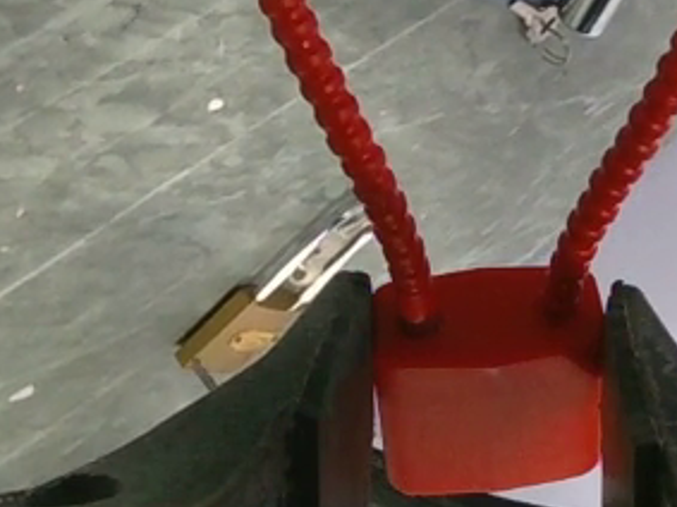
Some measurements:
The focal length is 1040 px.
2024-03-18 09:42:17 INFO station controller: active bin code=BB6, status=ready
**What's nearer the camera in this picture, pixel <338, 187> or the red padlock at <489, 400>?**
The closer one is the red padlock at <489, 400>.

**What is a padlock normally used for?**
Locking things securely

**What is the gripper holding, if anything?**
The gripper is holding a red padlock-like object between its dark fingers.

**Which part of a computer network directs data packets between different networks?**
A router

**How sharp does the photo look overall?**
Somewhat soft and low-resolution

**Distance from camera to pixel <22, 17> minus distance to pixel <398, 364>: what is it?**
Pixel <22, 17> is 13.7 cm farther back.

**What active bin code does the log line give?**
The active bin code in the log line is BB6.

